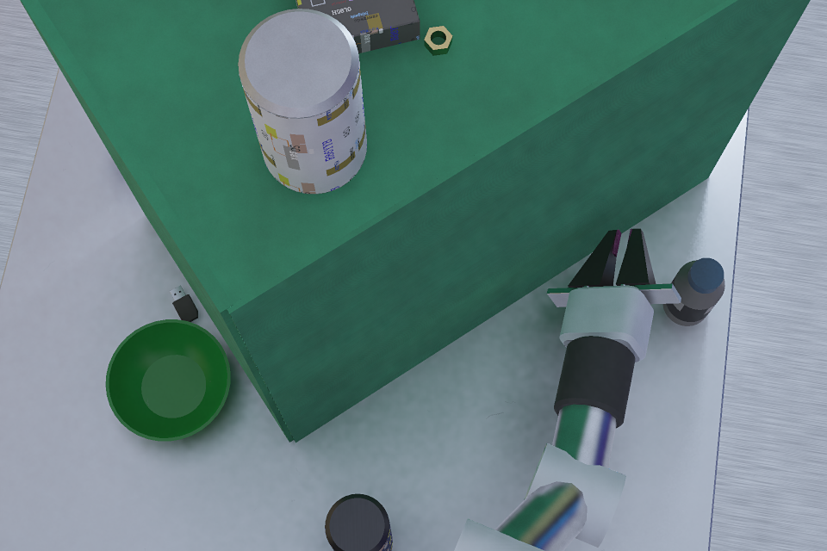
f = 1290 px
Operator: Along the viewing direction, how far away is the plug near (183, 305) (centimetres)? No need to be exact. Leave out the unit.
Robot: 124
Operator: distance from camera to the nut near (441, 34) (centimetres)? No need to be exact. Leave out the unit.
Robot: 84
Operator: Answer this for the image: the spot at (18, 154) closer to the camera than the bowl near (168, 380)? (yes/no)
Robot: no
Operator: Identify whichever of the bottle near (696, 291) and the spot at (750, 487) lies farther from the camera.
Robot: spot at (750, 487)
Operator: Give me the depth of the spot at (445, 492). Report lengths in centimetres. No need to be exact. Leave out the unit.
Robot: 119
